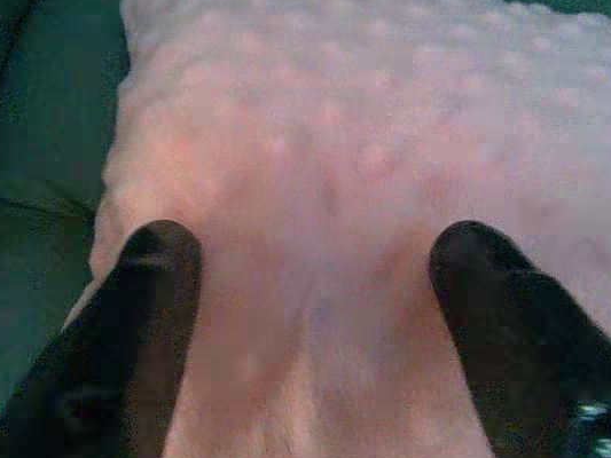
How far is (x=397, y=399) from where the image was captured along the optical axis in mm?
104

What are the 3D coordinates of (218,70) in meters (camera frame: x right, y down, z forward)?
(-0.026, -0.047, 0.134)

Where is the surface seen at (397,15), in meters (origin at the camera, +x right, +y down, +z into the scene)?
(0.032, -0.074, 0.159)

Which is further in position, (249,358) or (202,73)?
(202,73)

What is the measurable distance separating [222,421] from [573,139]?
0.125 meters

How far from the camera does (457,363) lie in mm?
105

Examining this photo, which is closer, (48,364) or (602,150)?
(48,364)

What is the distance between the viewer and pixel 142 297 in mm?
72

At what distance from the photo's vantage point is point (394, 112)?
0.135m

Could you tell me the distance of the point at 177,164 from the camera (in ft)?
0.400

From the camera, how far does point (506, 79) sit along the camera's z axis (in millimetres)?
149

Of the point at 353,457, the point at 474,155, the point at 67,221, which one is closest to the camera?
the point at 353,457

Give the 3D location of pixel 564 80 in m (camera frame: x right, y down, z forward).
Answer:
(0.085, -0.049, 0.152)

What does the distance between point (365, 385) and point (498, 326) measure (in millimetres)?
37

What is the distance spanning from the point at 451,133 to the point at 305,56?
5.0 cm

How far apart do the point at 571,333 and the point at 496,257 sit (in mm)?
22

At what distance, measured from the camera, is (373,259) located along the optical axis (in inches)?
4.56

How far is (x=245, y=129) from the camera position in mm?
125

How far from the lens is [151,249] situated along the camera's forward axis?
0.086 m

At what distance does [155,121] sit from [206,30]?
0.036m

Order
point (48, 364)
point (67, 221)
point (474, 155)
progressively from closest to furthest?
point (48, 364) < point (474, 155) < point (67, 221)

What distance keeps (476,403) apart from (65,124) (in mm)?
190

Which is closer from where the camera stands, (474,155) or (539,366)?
(539,366)
